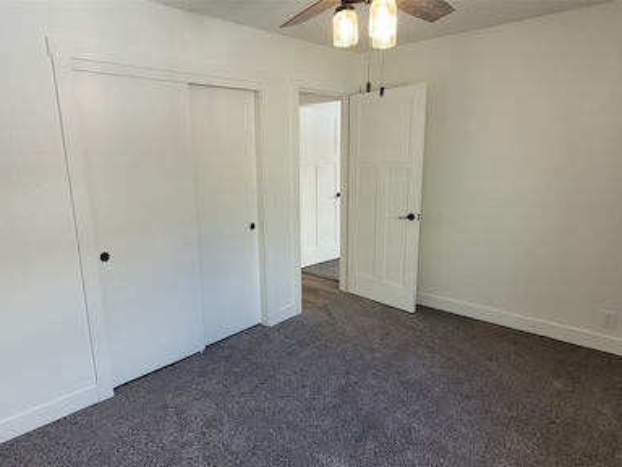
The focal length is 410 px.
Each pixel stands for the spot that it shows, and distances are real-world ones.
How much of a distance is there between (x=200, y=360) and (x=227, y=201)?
1.13 metres

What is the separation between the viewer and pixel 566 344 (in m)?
3.10

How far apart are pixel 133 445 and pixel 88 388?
1.62 ft

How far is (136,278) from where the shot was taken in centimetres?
239

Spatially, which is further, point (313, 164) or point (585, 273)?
point (313, 164)

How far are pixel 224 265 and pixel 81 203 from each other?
1.17 m

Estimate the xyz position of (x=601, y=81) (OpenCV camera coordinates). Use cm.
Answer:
(180, -95, 276)

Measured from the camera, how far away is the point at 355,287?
3990 millimetres

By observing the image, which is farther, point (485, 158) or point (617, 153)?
point (485, 158)

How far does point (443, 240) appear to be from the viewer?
361 centimetres

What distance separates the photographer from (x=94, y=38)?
6.48 feet

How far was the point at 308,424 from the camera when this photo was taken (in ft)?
6.97

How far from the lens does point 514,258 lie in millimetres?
3289

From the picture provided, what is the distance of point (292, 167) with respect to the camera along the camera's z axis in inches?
126

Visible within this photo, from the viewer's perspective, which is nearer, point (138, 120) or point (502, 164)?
point (138, 120)

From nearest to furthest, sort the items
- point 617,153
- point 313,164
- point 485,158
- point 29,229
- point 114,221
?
point 29,229 < point 114,221 < point 617,153 < point 485,158 < point 313,164

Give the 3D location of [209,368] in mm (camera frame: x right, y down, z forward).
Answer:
(-680, 893, 2629)

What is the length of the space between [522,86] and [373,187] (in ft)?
4.23

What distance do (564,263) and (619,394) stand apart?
924 millimetres

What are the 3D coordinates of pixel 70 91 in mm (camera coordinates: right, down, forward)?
(-1200, -705, 1902)

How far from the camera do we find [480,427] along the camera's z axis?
2151 mm

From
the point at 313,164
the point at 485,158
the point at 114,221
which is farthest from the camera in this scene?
the point at 313,164

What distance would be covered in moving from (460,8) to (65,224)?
2.63 metres
